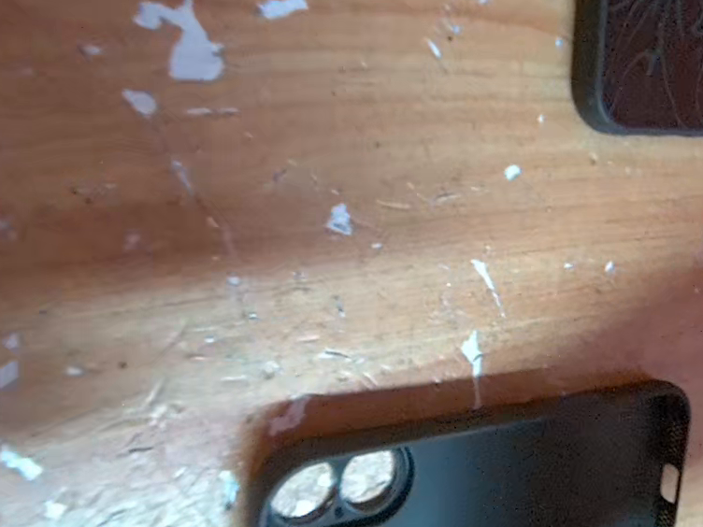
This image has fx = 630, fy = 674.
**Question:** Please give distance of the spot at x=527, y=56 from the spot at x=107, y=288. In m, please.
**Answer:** 0.113 m

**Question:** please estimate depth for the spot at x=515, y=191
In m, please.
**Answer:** 0.168 m

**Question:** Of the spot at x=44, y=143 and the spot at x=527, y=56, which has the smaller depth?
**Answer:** The spot at x=44, y=143

